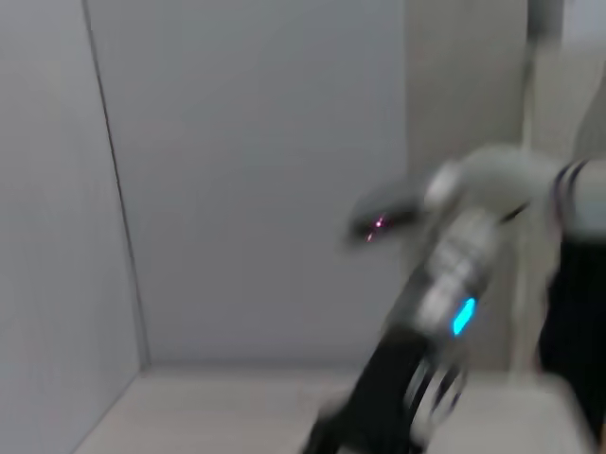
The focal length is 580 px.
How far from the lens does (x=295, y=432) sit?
668 millimetres

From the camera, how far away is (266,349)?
32.31 inches

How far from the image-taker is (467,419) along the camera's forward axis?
65.0 centimetres

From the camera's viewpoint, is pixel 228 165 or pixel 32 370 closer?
pixel 32 370

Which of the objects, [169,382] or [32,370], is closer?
[32,370]

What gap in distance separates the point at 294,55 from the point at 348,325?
36.7 centimetres

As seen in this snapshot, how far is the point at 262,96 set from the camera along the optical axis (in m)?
0.724

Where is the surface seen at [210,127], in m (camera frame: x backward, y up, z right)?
(-0.743, 0.132, -0.111)

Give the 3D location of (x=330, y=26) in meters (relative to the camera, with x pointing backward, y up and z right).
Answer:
(-0.689, 0.242, 0.041)

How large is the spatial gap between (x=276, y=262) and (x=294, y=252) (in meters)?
0.030

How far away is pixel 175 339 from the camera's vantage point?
0.838 metres

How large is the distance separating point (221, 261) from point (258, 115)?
0.682 ft

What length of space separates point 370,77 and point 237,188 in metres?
0.222

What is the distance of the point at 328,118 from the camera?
72.2 centimetres

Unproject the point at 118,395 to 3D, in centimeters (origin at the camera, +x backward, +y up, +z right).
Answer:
(-76.9, -22.0, -23.5)

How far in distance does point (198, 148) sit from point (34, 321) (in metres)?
0.290

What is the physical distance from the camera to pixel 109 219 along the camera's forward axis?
752mm

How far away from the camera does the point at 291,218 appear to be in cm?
76.6

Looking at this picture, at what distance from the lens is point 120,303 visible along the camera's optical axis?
775mm

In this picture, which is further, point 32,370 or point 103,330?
point 103,330

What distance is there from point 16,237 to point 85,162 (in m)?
0.158
